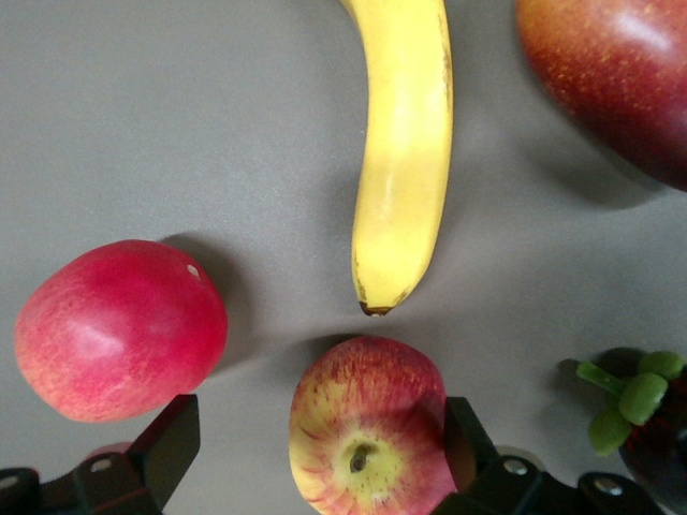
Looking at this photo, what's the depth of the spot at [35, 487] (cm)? 10.0 centimeters
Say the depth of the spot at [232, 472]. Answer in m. 0.228 meters
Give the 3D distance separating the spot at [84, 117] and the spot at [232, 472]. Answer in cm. 20.2 centimeters
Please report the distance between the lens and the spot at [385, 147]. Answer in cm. 16.1 centimeters
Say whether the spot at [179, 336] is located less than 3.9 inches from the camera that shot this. no
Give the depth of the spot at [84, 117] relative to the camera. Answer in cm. 20.7 centimeters
